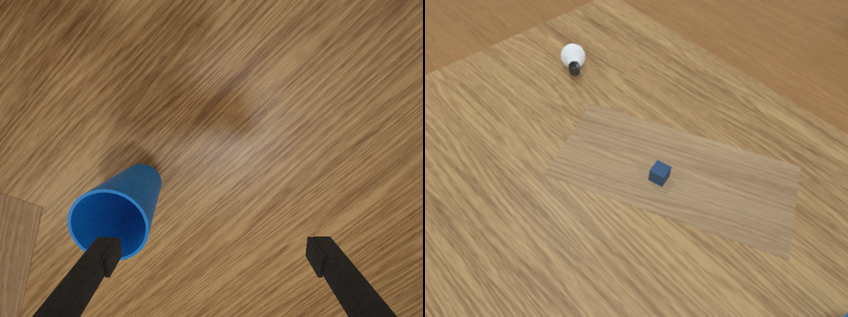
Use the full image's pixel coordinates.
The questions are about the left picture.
**Can you measure the cup at (118, 210) to the spot at (152, 170)? (in inches)**
2.4

**Can you measure the spot at (29, 168) to the spot at (215, 82)? (in inches)**
10.5

**Can you measure the spot at (87, 148) to the spot at (4, 7)? (in inches)**
6.8

**Can you measure the spot at (184, 257) to the spot at (123, 13)? (in inches)**
12.8

**Depth check: which is nearer the camera, the spot at (123, 13) or the spot at (87, 148)?**
spot at (123, 13)

**How far away does the cup at (118, 210) sit from the point where this was shot? (in inches)**
11.1

